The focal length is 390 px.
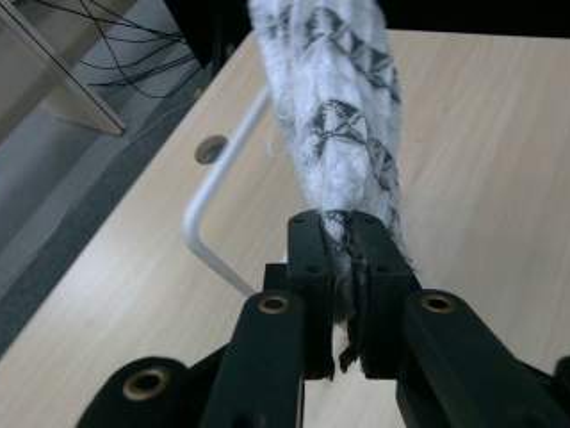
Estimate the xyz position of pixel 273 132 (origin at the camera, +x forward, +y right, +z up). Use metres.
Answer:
(0.490, -0.014, 0.102)

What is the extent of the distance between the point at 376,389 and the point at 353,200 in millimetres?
240

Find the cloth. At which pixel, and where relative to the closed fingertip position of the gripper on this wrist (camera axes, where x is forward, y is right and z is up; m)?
[333,115], offset (0.005, 0.001, 0.038)

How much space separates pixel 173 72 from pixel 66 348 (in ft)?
5.39

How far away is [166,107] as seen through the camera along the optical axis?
5.565 ft

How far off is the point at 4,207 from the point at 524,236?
197.1 centimetres

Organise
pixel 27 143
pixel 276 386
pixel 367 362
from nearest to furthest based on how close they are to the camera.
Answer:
1. pixel 276 386
2. pixel 367 362
3. pixel 27 143

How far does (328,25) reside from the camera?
0.13m

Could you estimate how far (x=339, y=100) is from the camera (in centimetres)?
11.9

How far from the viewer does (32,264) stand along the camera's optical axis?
1.45 meters

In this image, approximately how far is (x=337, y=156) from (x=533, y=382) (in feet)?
0.26

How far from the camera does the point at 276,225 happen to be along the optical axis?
415 mm

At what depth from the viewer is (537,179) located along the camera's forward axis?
0.34m

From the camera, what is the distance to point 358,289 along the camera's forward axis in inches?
3.42

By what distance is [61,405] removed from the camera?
15.34 inches

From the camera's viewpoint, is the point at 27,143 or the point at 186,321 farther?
the point at 27,143

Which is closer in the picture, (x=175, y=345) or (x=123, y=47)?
(x=175, y=345)

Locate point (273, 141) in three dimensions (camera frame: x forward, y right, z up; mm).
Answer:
(483, -14, 90)
